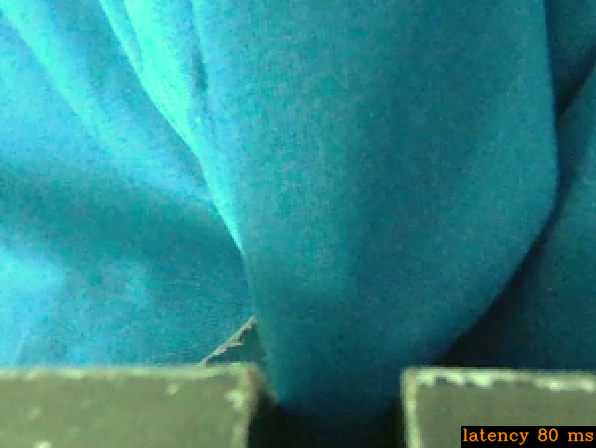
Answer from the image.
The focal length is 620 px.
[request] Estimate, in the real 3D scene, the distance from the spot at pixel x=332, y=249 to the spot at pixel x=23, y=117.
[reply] 0.16m
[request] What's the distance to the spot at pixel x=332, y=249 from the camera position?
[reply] 0.08m
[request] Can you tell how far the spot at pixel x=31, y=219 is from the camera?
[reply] 0.19m
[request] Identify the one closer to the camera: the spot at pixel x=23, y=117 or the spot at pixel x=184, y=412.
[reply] the spot at pixel x=184, y=412
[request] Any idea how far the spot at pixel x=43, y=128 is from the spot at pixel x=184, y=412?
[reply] 0.18m
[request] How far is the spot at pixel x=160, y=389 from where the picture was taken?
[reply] 0.03m
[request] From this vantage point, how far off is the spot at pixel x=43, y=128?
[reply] 0.20m
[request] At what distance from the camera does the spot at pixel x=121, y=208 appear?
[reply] 0.18m
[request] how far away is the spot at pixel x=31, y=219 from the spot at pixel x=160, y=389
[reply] 0.17m
